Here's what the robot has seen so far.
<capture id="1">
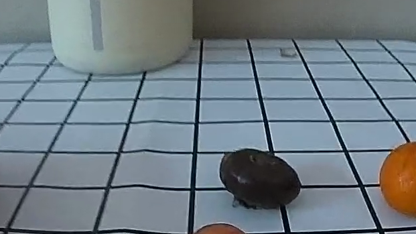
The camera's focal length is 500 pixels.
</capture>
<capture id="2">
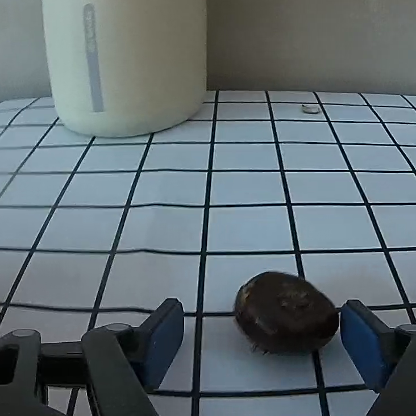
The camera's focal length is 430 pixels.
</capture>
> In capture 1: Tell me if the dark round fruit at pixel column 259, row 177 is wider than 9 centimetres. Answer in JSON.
{"estimate": false}
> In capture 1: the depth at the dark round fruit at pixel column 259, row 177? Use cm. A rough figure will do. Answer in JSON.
{"estimate_cm": 24}
